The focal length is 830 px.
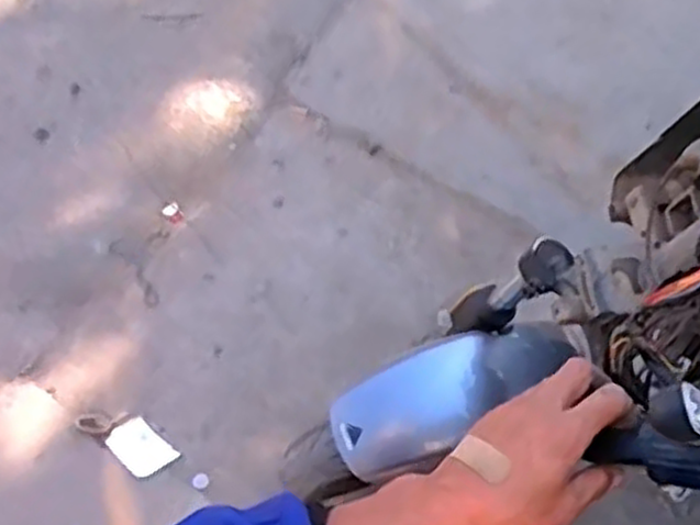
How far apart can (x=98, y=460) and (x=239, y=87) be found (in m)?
0.68

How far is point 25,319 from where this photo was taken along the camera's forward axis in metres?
1.33

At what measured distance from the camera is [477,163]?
4.418ft

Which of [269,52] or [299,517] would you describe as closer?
[299,517]

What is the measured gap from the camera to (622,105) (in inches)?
53.32

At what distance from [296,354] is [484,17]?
0.68 meters

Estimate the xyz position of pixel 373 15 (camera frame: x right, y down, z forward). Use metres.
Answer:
(0.049, -0.424, 1.543)

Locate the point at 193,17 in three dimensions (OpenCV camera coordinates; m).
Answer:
(-0.267, -0.426, 1.608)

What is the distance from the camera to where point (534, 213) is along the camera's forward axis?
4.171 ft

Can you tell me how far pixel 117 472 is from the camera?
1.16 metres

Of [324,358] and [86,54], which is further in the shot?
[86,54]

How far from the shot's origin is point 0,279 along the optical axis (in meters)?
1.38

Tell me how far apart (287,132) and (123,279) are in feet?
1.19

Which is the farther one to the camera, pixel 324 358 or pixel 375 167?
pixel 375 167

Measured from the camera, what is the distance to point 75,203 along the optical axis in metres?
1.43

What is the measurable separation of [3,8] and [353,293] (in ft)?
2.81

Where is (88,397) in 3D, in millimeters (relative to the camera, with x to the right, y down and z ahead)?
(-376, 202, 1255)

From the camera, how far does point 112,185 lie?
1439 mm

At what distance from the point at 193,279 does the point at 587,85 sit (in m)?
0.70

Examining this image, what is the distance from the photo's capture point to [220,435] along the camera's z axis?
118.4cm

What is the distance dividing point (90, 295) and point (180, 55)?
18.53 inches

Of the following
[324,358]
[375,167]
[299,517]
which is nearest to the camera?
[299,517]

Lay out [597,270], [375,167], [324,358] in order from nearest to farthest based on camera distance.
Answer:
[597,270] < [324,358] < [375,167]
